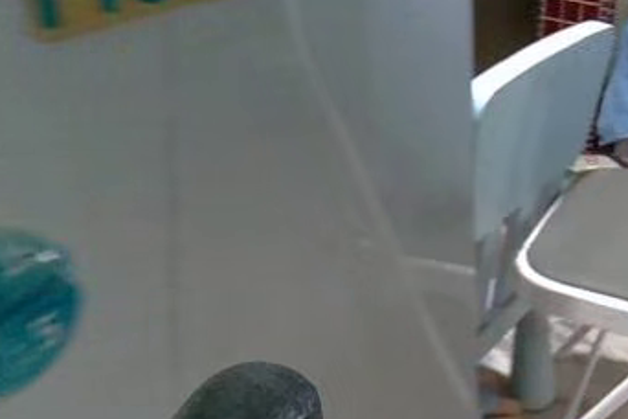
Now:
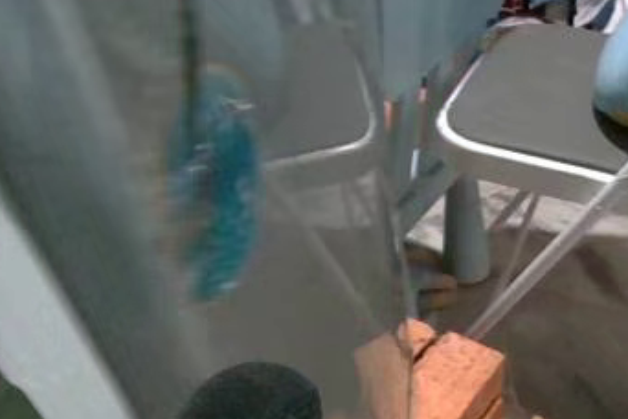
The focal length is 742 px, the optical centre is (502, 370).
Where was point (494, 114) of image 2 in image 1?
[571, 254]
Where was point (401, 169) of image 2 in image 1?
[479, 301]
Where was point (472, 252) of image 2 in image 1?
[538, 378]
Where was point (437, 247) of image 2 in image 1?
[505, 371]
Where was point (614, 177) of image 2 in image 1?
out of view
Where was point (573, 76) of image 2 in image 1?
out of view
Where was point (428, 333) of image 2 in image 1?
out of view
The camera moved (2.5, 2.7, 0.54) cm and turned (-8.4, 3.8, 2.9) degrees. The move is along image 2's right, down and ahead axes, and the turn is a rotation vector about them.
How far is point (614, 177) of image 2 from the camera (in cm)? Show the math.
In image 1: out of view, so can't triangulate
Estimated depth ≈ 77.2 cm
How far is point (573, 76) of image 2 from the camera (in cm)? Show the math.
In image 1: out of view, so can't triangulate
Estimated depth ≈ 92.4 cm
